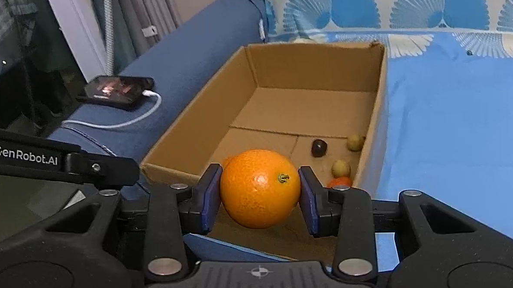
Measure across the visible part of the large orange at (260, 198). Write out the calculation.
Real size ≈ 3.2 cm
Opposite edges: (260, 149), (260, 229)
Apparent size = 229 - 149 = 80 px
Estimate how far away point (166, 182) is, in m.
0.398
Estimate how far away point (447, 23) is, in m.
0.707
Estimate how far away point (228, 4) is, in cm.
84.8
